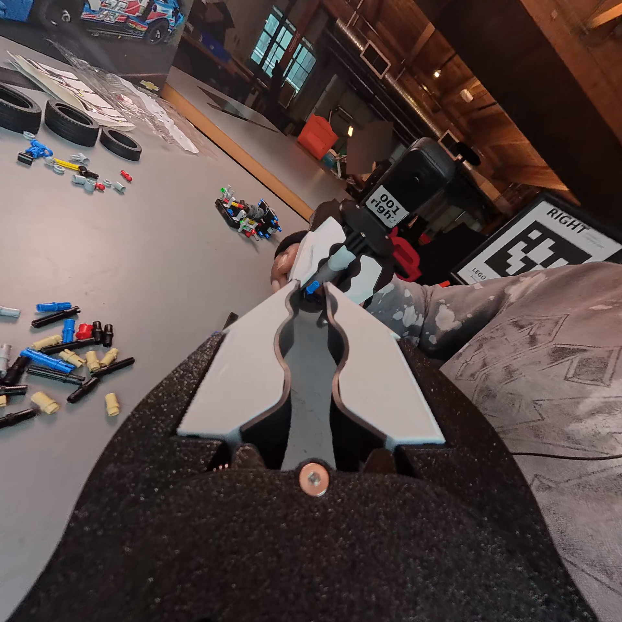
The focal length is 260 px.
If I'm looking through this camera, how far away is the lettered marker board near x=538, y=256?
66.5 cm

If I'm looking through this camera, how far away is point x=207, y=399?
7.2 cm

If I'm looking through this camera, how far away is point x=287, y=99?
438.5 cm

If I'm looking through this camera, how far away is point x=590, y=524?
15.3 cm

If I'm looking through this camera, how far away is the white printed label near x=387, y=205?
26.3 cm

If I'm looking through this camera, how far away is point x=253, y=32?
378.9 cm

